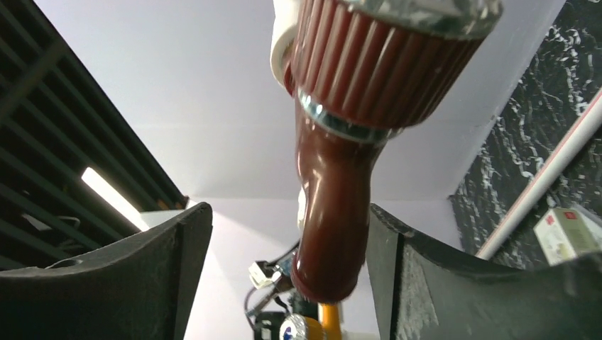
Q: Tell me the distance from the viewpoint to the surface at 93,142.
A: about 205.8 centimeters
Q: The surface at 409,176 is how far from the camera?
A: about 95.6 centimeters
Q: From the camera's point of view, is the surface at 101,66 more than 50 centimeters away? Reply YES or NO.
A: YES
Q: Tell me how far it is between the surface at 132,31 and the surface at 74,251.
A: about 190.8 centimeters
